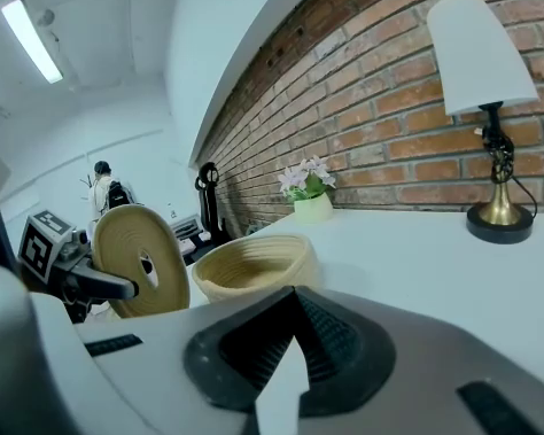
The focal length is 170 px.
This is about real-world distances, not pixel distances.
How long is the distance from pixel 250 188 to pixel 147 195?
2126 millimetres

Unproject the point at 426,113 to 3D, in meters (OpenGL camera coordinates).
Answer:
(0.333, 0.225, -0.250)

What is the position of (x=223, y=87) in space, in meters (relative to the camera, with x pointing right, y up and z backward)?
(-0.271, 0.666, -0.756)

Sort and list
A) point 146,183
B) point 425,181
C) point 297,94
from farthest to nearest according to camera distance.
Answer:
point 146,183 → point 297,94 → point 425,181

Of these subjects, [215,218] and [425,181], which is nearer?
[425,181]

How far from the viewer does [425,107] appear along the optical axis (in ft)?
0.808

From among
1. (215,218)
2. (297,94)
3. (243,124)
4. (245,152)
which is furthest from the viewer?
(215,218)

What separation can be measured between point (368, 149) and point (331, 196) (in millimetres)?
229

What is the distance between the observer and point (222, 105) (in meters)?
0.975

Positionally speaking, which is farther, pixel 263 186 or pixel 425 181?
pixel 263 186

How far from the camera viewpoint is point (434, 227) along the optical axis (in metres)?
0.268

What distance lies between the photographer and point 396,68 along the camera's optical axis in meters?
0.251

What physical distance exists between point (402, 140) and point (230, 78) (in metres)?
0.804

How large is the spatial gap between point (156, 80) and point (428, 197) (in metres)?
3.892

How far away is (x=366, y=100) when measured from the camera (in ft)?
1.153

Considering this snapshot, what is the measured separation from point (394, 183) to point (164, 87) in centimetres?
365.3

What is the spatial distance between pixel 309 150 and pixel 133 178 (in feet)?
9.277

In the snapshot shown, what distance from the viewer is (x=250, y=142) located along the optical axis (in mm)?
943

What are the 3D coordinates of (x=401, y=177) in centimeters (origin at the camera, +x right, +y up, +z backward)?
(33.1, 10.0, -36.6)

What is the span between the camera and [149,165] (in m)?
2.374

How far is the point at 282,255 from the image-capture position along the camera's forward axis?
0.309 metres

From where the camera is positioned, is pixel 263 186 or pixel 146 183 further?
pixel 146 183

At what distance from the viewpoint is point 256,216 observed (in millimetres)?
1296
